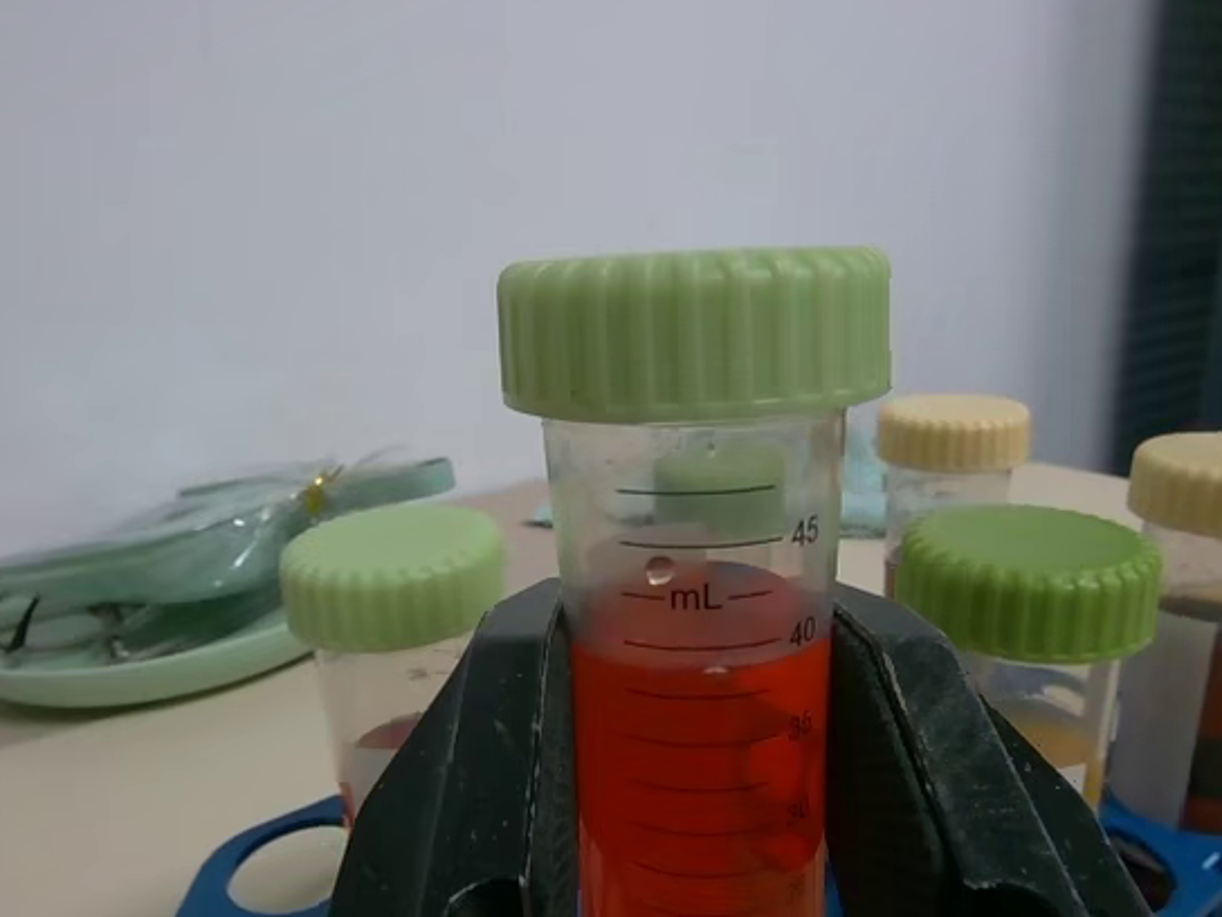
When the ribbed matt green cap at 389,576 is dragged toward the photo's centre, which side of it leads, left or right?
right
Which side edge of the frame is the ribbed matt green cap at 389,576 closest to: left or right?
left
